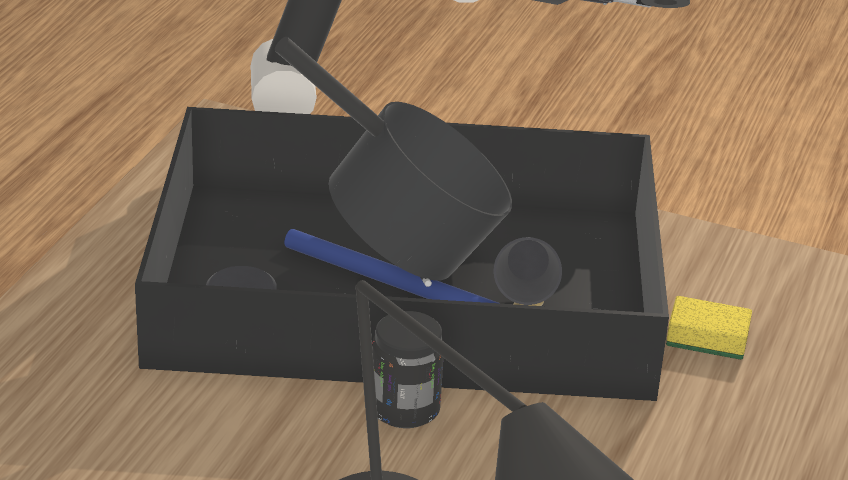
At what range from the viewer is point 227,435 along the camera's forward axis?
6.945 ft

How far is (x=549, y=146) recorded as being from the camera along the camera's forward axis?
247.6 cm

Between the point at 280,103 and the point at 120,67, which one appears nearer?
the point at 280,103

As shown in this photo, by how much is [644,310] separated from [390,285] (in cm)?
31.4

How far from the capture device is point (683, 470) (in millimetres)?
2102

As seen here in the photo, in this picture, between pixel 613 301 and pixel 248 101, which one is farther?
pixel 248 101

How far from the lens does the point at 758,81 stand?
15.692 ft

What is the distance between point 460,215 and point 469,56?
2.601 meters

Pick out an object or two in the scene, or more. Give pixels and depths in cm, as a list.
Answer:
- cup (527, 271): 234.9 cm
- pot (402, 192): 225.3 cm

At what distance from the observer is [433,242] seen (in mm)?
2278

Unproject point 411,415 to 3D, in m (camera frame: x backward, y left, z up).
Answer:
(-2.123, 0.014, -0.195)

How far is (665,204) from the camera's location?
14.064 ft

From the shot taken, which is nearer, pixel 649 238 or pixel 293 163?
pixel 649 238

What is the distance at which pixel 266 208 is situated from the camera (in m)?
2.496

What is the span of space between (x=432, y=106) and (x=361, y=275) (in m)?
2.258

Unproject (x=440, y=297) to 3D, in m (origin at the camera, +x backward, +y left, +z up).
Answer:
(-2.321, -0.020, -0.070)

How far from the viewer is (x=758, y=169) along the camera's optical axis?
14.536ft

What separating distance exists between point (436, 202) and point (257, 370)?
28.8 cm
